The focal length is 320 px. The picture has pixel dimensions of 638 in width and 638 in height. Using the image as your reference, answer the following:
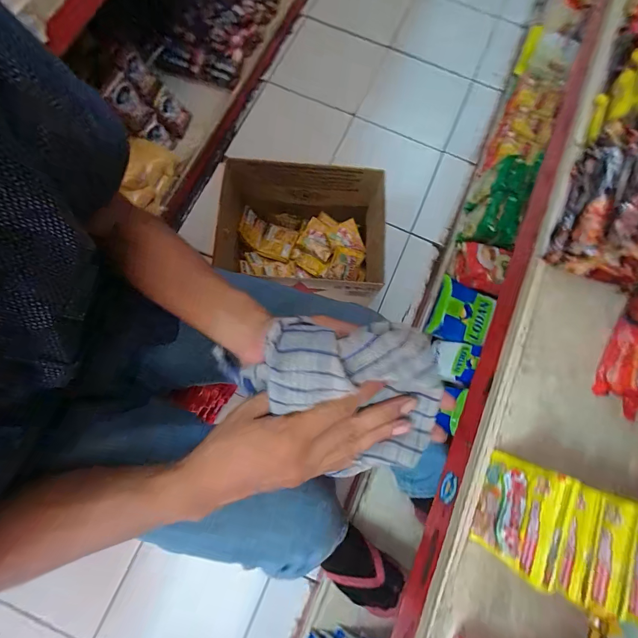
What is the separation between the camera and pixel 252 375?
0.278 metres

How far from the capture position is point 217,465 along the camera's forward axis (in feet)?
0.839

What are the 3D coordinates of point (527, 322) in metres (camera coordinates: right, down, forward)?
(0.238, 0.004, 0.363)

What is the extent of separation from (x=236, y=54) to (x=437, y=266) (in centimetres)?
82.3

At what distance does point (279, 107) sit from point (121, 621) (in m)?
1.490

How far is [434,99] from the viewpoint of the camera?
1.122m

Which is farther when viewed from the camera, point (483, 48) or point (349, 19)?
point (349, 19)

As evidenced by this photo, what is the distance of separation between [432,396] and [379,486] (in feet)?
1.910

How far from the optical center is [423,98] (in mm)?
1139

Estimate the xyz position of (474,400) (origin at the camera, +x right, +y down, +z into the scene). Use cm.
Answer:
(18.5, 9.7, 37.8)

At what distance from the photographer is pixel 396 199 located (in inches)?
48.40

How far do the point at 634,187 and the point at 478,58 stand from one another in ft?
3.599

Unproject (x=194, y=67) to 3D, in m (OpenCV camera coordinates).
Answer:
(-0.352, -0.712, 0.899)

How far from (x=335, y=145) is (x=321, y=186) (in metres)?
0.577

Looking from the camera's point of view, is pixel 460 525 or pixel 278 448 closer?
pixel 278 448

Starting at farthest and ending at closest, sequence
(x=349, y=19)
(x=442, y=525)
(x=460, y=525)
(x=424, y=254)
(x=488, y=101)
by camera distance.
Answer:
(x=349, y=19)
(x=488, y=101)
(x=424, y=254)
(x=442, y=525)
(x=460, y=525)

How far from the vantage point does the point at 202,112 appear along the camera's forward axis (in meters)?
0.955

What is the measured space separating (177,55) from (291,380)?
3.544ft

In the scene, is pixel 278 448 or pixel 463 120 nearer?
pixel 278 448

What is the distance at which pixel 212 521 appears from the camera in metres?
0.295

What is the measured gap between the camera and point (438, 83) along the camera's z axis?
1075 mm

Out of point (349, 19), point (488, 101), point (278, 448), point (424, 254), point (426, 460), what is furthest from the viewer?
point (349, 19)

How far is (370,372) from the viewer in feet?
0.754
